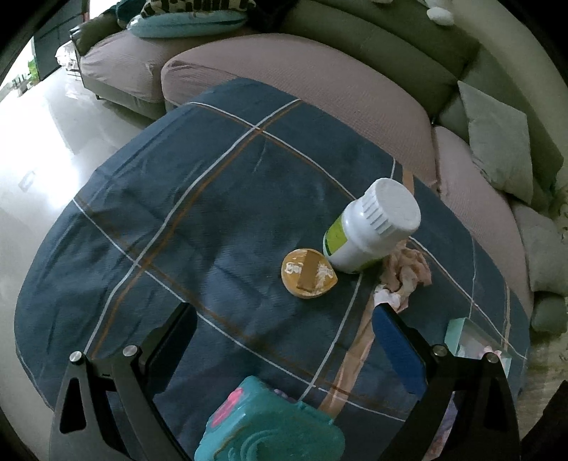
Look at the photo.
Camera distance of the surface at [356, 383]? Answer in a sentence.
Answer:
The surface at [356, 383] sits 18.2 cm from the camera.
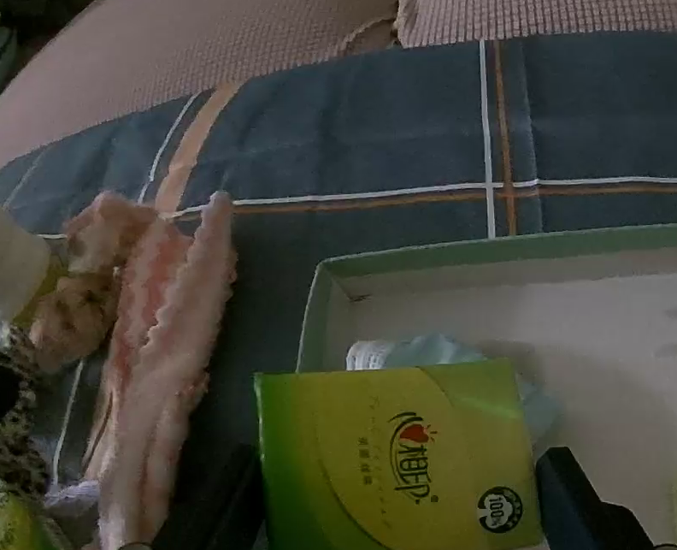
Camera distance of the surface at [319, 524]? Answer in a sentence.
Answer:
The surface at [319, 524] sits 10.0 cm from the camera.
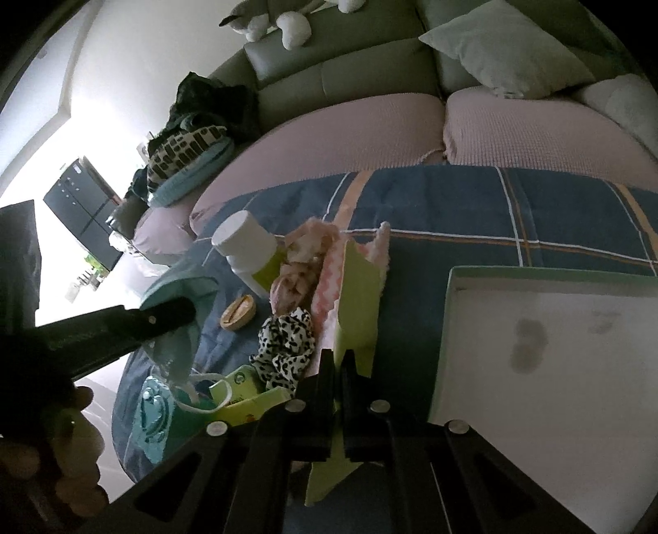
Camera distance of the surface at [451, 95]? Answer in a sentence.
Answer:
The surface at [451, 95] sits 57.0 cm from the camera.
